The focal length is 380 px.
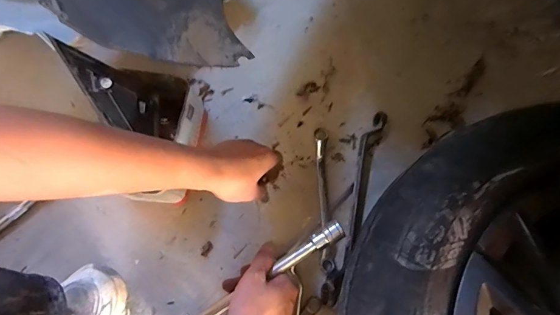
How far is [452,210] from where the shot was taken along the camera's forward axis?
384 millimetres

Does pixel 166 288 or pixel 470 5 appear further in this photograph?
pixel 470 5

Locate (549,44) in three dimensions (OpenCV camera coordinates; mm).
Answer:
(488, -205, 647)

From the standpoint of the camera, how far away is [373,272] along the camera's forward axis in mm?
391

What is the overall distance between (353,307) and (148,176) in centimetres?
24.8

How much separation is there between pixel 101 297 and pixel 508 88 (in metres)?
0.69

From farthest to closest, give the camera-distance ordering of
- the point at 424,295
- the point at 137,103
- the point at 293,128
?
the point at 293,128 → the point at 137,103 → the point at 424,295

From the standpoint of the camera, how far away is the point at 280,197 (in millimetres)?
588

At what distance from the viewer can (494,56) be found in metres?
0.64

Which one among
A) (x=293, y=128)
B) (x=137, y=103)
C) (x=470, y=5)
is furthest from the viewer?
(x=470, y=5)

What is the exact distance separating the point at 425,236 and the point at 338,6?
47.2 centimetres

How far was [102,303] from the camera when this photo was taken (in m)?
0.51

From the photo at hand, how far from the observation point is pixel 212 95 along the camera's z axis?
638 mm

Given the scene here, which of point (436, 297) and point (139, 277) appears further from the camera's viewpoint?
point (139, 277)

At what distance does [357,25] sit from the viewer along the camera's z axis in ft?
2.20

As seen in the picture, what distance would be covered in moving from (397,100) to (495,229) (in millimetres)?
296

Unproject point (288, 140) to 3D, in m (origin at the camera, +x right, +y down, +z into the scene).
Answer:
(0.015, -0.028, 0.610)

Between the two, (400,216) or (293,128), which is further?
(293,128)

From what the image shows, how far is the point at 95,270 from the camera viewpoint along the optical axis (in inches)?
20.74

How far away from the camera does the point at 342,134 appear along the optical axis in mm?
608

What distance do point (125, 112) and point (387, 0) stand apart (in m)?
0.49

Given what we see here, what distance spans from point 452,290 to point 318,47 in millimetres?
451

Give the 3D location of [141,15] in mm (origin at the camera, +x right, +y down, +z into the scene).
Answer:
(-120, -124, 330)
